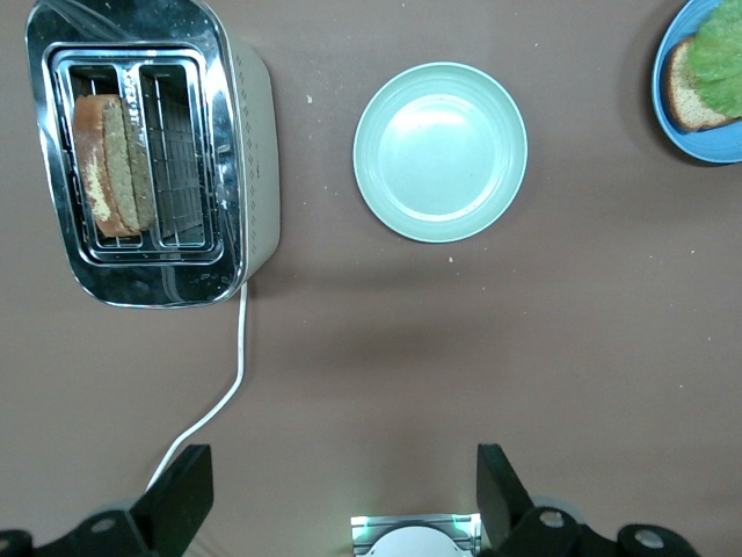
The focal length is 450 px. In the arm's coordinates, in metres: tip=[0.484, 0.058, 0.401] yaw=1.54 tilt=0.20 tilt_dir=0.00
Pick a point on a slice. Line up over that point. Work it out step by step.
Slice: at (117, 185)
Spot straight below the gripper: (363, 239)
Error right in the image ≈ -0.174 m
Error up in the image ≈ 0.086 m
Image right, in the arm's axes = (cos(yaw), sin(yaw)) = (cos(1.54), sin(1.54)) = (0.031, 1.000)
Image up, in the arm's axes = (-sin(yaw), cos(yaw)) = (-1.000, 0.031)
Move = error right · image right + error up · image up = -0.174 · (0.031, 1.000) + 0.086 · (-1.000, 0.031) = (-0.091, -0.171) m
New position = tip + move = (0.484, 0.058) + (-0.091, -0.171) = (0.393, -0.113) m
Length of the move = √((-0.091)² + (-0.171)²) = 0.194 m
Lined up before moving (within 0.02 m)? 0.194 ≥ 0.02, so no
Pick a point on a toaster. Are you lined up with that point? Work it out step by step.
Toaster: at (194, 86)
Spot straight below the gripper: (363, 239)
Error right in the image ≈ -0.123 m
Error up in the image ≈ 0.155 m
Image right, in the arm's axes = (cos(yaw), sin(yaw)) = (cos(1.54), sin(1.54)) = (0.031, 1.000)
Image up, in the arm's axes = (-sin(yaw), cos(yaw)) = (-1.000, 0.031)
Move = error right · image right + error up · image up = -0.123 · (0.031, 1.000) + 0.155 · (-1.000, 0.031) = (-0.159, -0.118) m
New position = tip + move = (0.484, 0.058) + (-0.159, -0.118) = (0.325, -0.060) m
Length of the move = √((-0.159)² + (-0.118)²) = 0.198 m
Lined up (within 0.02 m)? 0.198 ≥ 0.02, so no
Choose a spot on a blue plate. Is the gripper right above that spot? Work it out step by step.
Blue plate: at (442, 145)
Spot straight below the gripper: (363, 239)
Error right in the image ≈ 0.094 m
Error up in the image ≈ 0.110 m
Image right, in the arm's axes = (cos(yaw), sin(yaw)) = (cos(1.54), sin(1.54)) = (0.031, 1.000)
Image up, in the arm's axes = (-sin(yaw), cos(yaw)) = (-1.000, 0.031)
Move = error right · image right + error up · image up = 0.094 · (0.031, 1.000) + 0.110 · (-1.000, 0.031) = (-0.107, 0.097) m
New position = tip + move = (0.484, 0.058) + (-0.107, 0.097) = (0.377, 0.155) m
Length of the move = √((-0.107)² + 0.097²) = 0.144 m
Lined up (within 0.02 m)? 0.144 ≥ 0.02, so no
